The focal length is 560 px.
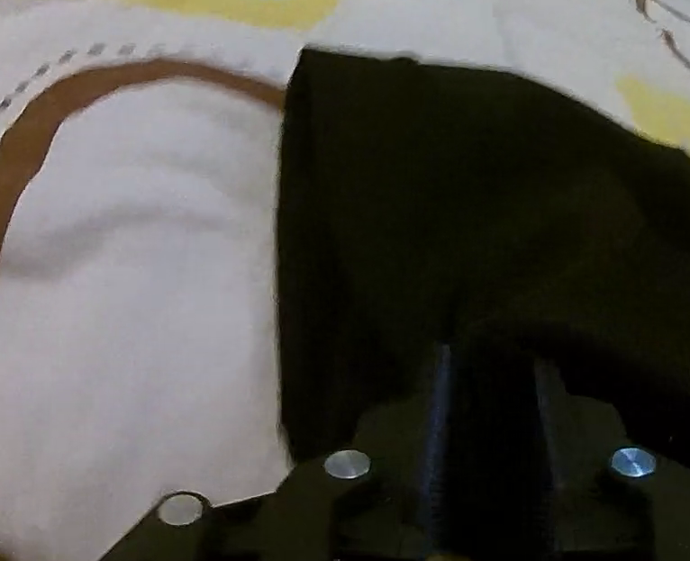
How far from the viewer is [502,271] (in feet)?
0.542

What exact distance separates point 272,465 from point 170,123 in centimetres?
11.9

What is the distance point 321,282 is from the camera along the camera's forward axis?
0.514 feet

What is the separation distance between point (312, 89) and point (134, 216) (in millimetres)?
80

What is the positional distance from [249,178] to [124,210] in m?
0.045

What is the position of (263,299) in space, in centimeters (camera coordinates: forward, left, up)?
(15.9, 2.4, -0.6)

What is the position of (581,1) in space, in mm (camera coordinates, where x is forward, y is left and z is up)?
(437, -214, 265)

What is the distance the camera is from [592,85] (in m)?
0.335

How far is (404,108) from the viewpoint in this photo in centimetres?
19.5

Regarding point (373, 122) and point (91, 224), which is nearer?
point (91, 224)

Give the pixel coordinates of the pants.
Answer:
[572,230]

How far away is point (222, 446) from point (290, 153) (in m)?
0.100

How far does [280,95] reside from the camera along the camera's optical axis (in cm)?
21.4

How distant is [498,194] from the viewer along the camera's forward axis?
0.184 meters

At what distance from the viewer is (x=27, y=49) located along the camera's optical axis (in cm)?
17.9

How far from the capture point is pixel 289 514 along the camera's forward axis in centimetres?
7.2

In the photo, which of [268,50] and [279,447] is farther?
[268,50]

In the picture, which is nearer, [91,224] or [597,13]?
[91,224]
